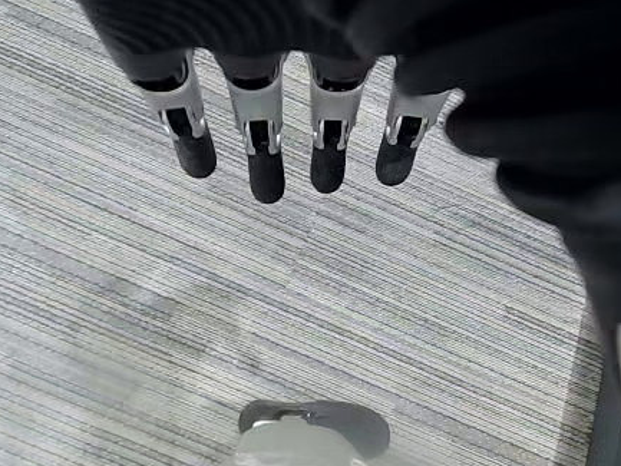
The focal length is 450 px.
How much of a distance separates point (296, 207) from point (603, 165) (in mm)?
539

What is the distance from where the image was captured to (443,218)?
2.053ft

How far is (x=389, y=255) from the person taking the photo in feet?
1.964

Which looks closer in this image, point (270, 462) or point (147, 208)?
point (270, 462)

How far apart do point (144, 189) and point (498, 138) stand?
22.00 inches

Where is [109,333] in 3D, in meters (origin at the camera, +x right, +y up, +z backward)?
(-0.237, -0.119, -0.521)

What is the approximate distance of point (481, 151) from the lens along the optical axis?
77mm

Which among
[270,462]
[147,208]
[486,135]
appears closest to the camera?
[486,135]

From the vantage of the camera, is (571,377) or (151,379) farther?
(571,377)

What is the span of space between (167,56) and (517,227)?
0.630 metres

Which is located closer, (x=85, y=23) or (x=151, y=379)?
(x=151, y=379)

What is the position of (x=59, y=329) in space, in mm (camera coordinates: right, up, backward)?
(-293, -112, -513)

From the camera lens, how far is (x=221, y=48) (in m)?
0.088

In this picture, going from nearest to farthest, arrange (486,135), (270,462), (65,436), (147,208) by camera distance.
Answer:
(486,135)
(270,462)
(65,436)
(147,208)

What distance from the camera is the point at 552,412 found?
57.2 cm

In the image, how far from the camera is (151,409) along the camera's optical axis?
0.507 metres

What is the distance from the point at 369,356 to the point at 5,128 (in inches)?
21.40

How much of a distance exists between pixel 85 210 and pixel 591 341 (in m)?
0.675

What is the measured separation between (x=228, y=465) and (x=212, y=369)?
0.264 meters

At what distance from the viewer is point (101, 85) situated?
599mm

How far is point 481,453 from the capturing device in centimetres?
54.4

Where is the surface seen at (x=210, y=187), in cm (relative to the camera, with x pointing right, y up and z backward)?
(-13.3, 6.1, -58.8)

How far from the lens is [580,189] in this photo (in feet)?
0.223
